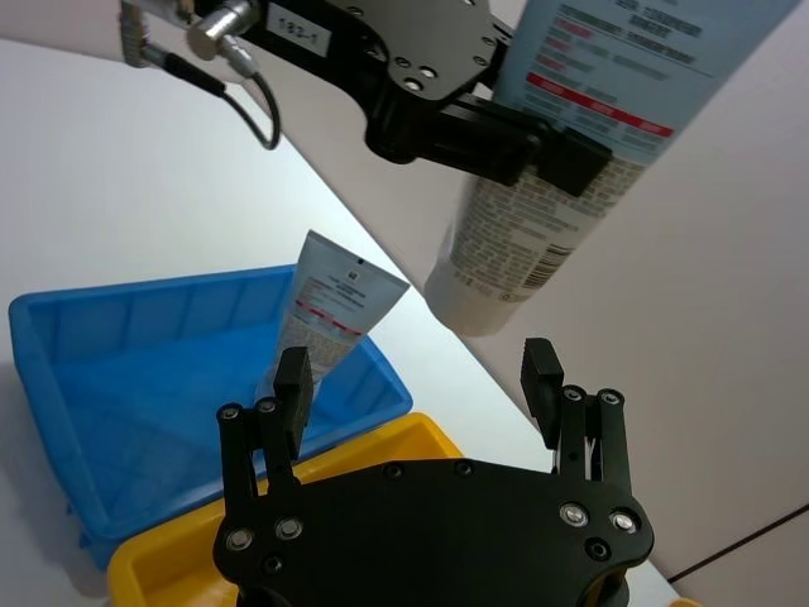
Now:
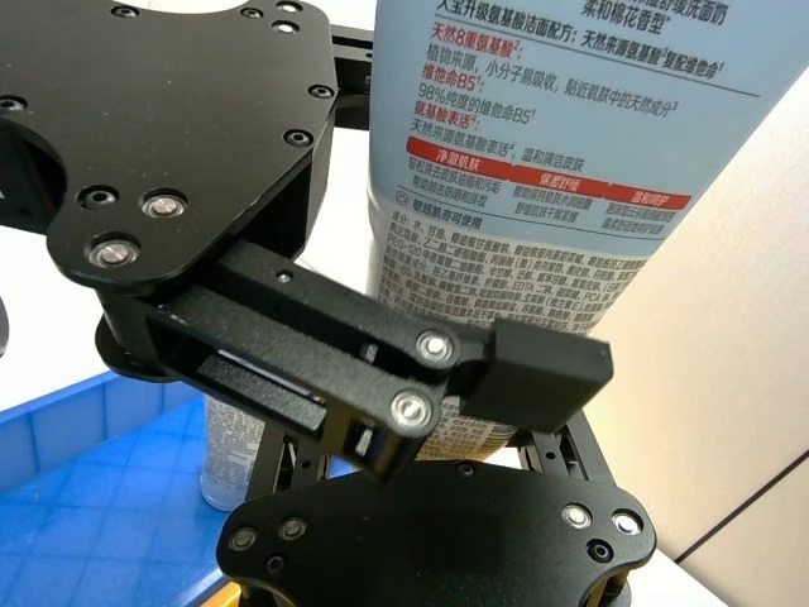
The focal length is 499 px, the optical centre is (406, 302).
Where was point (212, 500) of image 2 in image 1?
hidden
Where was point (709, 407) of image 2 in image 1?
[738, 431]
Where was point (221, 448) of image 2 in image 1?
hidden
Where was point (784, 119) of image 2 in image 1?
out of view
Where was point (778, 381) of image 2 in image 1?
out of view
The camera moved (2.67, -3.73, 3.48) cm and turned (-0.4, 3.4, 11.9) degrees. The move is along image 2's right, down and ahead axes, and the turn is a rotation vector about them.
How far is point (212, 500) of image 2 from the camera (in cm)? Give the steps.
Match in image 1: hidden, so can't triangulate
Depth by eye ≈ 35.9 cm
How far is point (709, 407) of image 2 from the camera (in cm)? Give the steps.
Match in image 1: (738, 431)
Lens distortion: small
Without the rotation = (738, 431) rotated by (0.4, -3.4, -11.9) degrees = (715, 357)
Disparity in y = 357 - 407 = -50 px
Pixels from centre = 357 - 302 = 55 px
Depth = (focal length * move down - pixels from centre * move ahead) / disparity = (499 * (-3.73) - 55 * 3.48) / (-50) = (-1861.27 - 191.4) / (-50) = -2052.67 / (-50) = 41.1 cm
